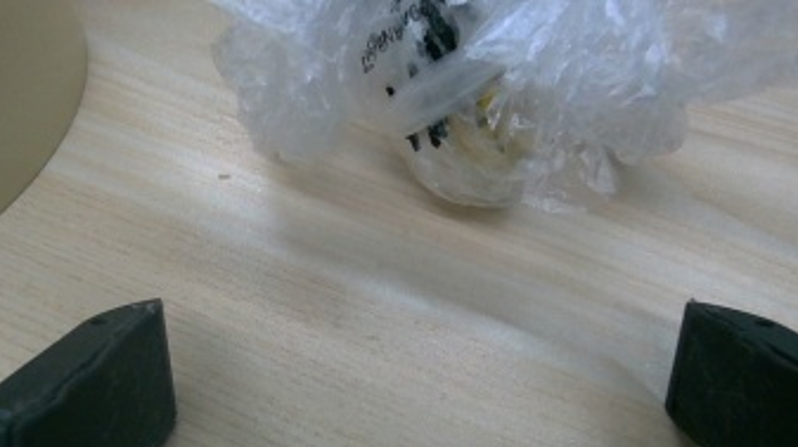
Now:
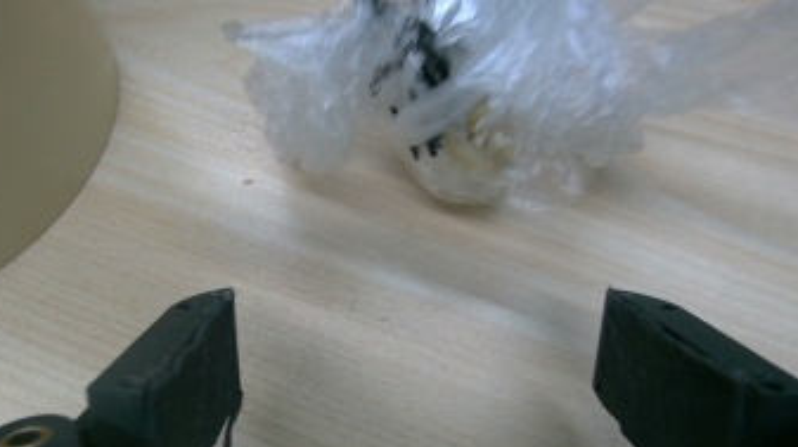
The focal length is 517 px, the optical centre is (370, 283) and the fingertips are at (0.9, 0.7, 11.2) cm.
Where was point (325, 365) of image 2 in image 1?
[301, 391]
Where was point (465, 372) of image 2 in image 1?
[468, 404]
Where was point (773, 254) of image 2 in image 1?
out of view
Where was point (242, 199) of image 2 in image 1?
[216, 196]
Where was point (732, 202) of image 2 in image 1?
[779, 213]
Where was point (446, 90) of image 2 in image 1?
[454, 62]
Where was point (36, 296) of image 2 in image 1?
out of view
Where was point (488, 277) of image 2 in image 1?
[498, 292]
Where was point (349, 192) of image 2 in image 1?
[338, 191]
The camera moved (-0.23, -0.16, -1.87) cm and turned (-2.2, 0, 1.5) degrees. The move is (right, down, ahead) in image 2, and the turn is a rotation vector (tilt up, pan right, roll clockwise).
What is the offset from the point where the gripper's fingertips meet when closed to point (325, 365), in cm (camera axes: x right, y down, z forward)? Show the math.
Match in image 1: (301, 391)
Lens distortion: small
Without the rotation = (301, 391) rotated by (2.2, 0, -1.5) degrees = (304, 372)
Shift in x = 304 − 325 = -21 px
Pixels from centre = 304 − 370 = -66 px
Depth = (focal length × move right − pixels from centre × move ahead) ÷ shift = (517 × (-0.23) − (-66) × (-1.87)) ÷ (-21) = (-118.91 − 123.42) ÷ (-21) = -242.33 ÷ (-21) = 11.5 cm
Right of the camera = (x − centre x) × depth ÷ focal length = (325 − 370) × 11.5 ÷ 517 = -1.0 cm
Down from the camera = (y − centre y) × depth ÷ focal length = (365 − 283) × 11.5 ÷ 517 = 1.8 cm
Offset = (right, down, depth) − fingertips = (-1.0, 1.8, 11.5) − (0.9, 0.7, 11.2) = (-1.9, 1.1, 0.3) cm
Between the fingers? maybe
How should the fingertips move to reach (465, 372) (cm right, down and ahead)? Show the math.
Match in image 1: (468, 404)
Lens distortion: small
Without the rotation = (468, 404) rotated by (2.2, 0, -1.5) degrees = (470, 381)
Shift in y = 381 − 372 = 9 px, too small to triangulate
Depth by eye ≈ 11.8 cm
Right of the camera = (x − centre x) × depth ÷ focal length = (465 − 370) × 11.8 ÷ 517 = 2.2 cm
Down from the camera = (y − centre y) × depth ÷ focal length = (372 − 283) × 11.8 ÷ 517 = 2.0 cm
Offset = (right, down, depth) − fingertips = (2.2, 2.0, 11.8) − (0.9, 0.7, 11.2) = (1.3, 1.3, 0.6) cm
Between the fingers? maybe
